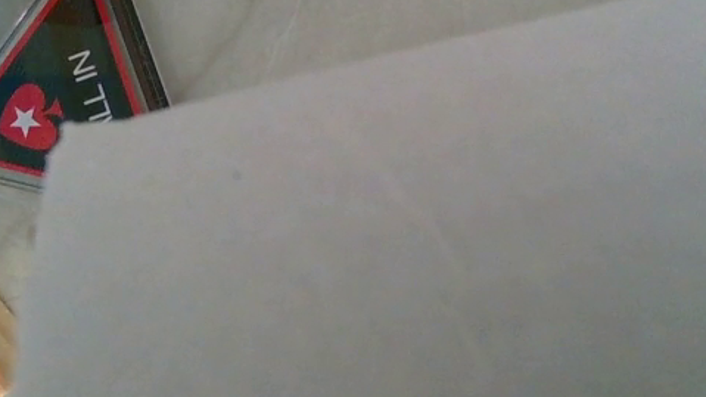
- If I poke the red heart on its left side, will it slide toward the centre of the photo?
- Yes.
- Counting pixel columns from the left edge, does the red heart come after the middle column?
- No.
